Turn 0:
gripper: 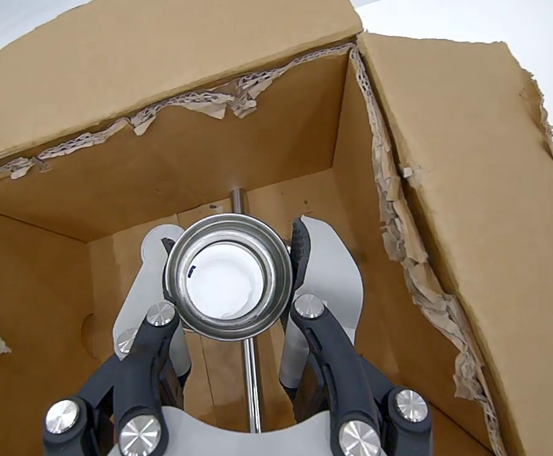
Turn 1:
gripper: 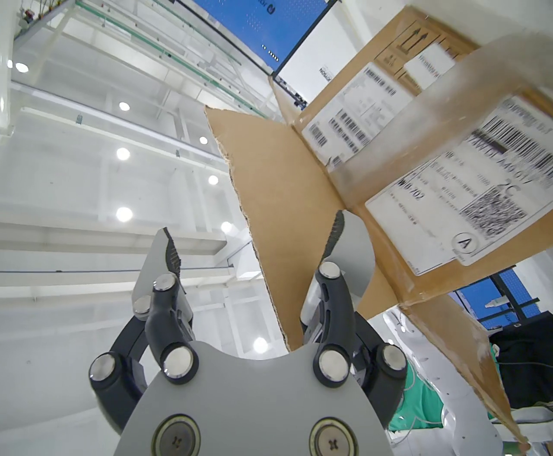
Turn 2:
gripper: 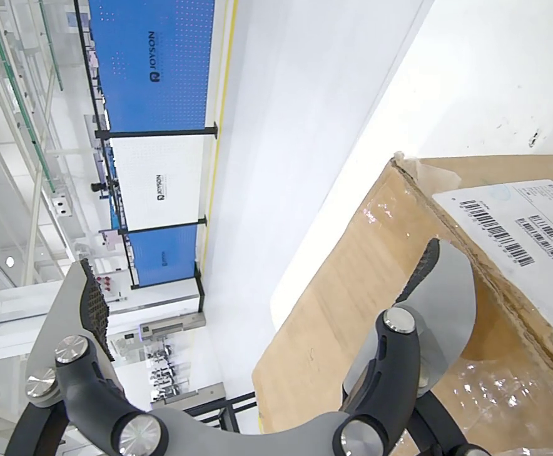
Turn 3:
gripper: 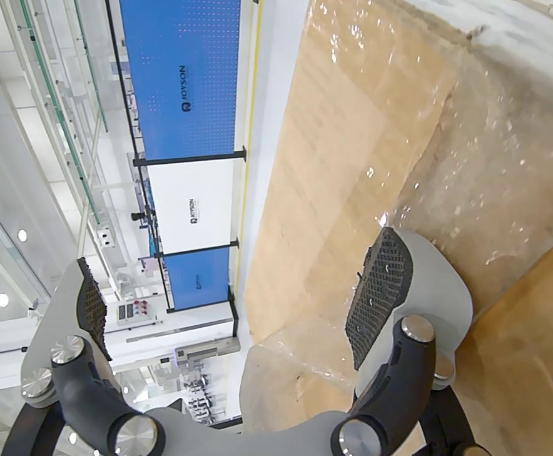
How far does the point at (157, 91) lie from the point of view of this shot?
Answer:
The camera's distance to the point at (157, 91) comes out to 101.0 in.
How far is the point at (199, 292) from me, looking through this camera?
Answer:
Seen from the camera, the point at (199, 292) lies at a depth of 184.9 in.
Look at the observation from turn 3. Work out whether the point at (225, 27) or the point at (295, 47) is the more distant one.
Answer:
Between the point at (225, 27) and the point at (295, 47), the object deeper in the scene is the point at (225, 27).
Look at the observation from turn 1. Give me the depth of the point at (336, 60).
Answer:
The point at (336, 60) has a depth from the camera of 110.4 in.
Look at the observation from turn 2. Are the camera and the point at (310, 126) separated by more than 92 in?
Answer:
No.
